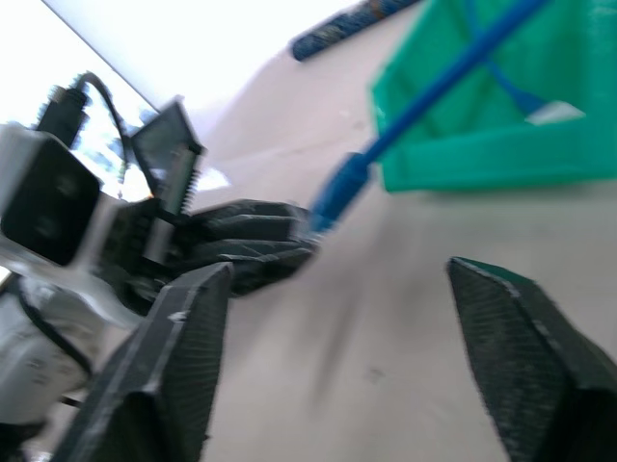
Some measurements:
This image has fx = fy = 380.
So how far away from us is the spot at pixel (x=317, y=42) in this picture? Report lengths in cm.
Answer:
61.0
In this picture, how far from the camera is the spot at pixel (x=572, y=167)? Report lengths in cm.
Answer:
16.8
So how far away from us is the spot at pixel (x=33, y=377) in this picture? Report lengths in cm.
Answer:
23.7
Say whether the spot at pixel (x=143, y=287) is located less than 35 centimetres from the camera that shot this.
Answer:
Yep.
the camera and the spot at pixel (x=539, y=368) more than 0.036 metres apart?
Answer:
Yep.
